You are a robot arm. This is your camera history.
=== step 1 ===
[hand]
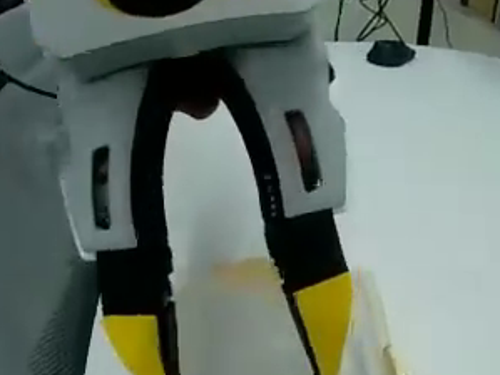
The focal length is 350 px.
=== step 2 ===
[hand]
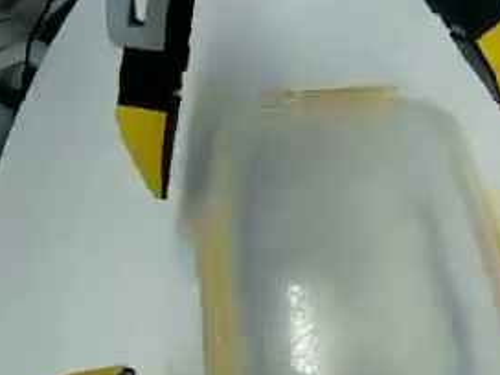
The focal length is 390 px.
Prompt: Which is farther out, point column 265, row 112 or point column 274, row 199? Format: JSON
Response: {"answer": "point column 265, row 112"}

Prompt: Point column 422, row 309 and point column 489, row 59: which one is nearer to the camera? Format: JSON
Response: {"answer": "point column 489, row 59"}

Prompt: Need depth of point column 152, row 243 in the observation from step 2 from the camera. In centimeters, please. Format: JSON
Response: {"answer_cm": 22.3}

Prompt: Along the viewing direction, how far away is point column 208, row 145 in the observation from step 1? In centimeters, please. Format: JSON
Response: {"answer_cm": 40.1}

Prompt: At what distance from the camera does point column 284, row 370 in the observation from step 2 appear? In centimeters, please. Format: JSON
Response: {"answer_cm": 17.7}

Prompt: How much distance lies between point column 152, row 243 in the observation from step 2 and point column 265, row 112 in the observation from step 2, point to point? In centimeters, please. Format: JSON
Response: {"answer_cm": 11.4}

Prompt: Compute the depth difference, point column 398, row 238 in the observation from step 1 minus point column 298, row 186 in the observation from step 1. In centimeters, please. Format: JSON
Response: {"answer_cm": 15.5}

